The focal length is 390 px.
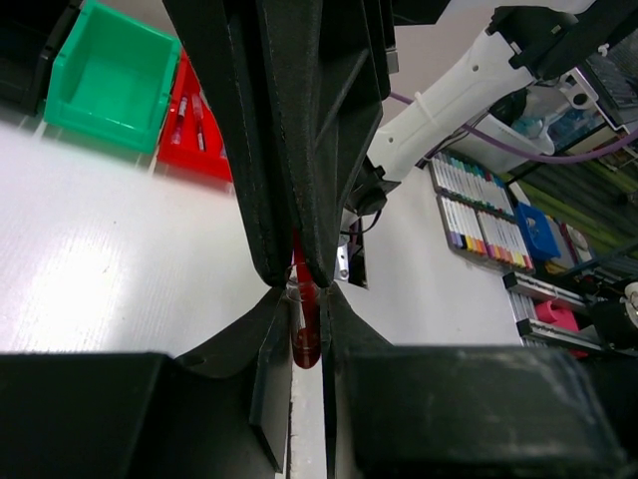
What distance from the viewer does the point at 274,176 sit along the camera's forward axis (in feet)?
0.347

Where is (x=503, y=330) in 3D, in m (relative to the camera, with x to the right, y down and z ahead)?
(0.355, 0.178, 0.761)

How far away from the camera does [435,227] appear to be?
0.811 m

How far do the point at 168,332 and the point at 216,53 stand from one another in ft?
1.284

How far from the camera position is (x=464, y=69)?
42.0 cm

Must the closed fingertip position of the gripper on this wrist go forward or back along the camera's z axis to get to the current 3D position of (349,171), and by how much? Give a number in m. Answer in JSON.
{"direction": "back", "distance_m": 0.020}

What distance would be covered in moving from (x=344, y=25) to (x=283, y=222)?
67mm

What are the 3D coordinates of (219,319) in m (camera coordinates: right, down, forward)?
(-0.124, 0.096, 0.468)

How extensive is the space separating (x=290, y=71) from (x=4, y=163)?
0.476 meters

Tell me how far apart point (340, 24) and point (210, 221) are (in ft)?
1.440

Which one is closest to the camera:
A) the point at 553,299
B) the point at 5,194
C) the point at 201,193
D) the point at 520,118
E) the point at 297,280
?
the point at 297,280

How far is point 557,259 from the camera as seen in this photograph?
8.155 feet

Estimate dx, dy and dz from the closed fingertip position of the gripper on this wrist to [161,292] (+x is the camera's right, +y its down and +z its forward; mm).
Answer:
(-178, 42, 298)

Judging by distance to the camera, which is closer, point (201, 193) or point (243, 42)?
point (243, 42)

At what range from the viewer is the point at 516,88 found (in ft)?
1.358

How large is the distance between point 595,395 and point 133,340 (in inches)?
17.49

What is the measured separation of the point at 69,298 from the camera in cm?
39.3

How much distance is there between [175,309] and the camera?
446 mm

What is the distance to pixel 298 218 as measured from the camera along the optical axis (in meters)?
0.100

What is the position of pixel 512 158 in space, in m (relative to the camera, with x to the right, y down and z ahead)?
(0.501, -0.215, 1.022)

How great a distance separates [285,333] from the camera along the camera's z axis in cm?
11.2

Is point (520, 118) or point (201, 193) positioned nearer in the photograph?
point (201, 193)

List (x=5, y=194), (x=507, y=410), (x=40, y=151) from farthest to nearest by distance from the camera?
(x=40, y=151), (x=5, y=194), (x=507, y=410)

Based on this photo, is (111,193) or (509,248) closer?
(111,193)

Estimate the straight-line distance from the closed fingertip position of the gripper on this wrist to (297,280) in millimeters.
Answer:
32

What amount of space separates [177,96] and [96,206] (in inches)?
6.78

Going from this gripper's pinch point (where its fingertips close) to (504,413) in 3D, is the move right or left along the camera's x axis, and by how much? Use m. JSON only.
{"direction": "right", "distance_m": 0.021}
